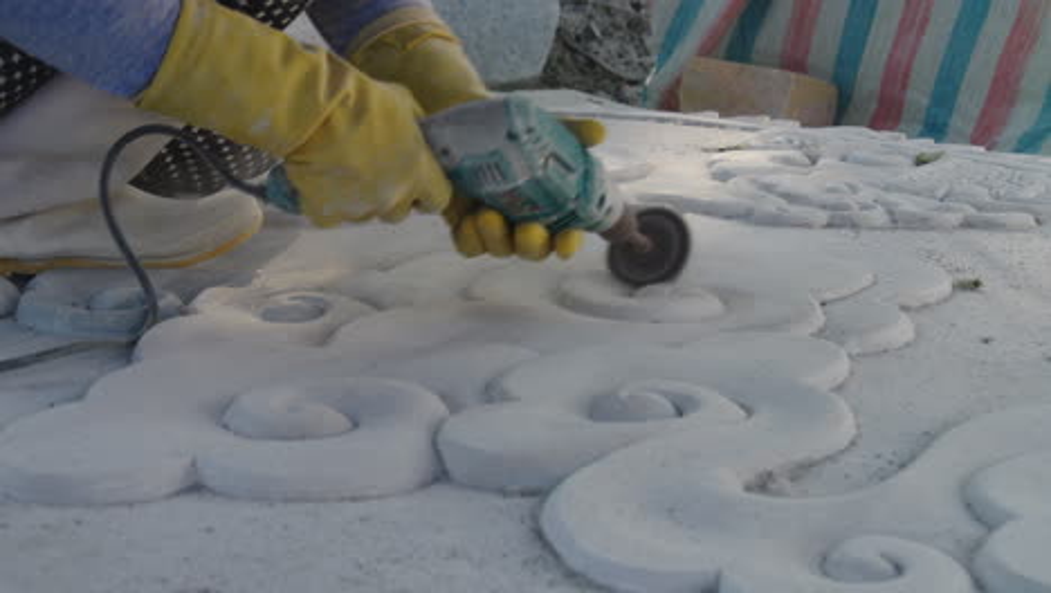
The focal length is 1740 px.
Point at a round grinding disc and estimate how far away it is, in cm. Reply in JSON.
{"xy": [659, 254], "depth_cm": 148.3}
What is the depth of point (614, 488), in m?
1.121
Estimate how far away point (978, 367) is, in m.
1.369
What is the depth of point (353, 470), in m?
1.151
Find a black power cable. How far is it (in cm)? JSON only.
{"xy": [117, 227], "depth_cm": 140.3}
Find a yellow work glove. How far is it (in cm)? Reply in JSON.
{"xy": [441, 90], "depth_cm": 148.5}
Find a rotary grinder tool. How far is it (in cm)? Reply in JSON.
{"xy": [553, 185], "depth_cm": 131.0}
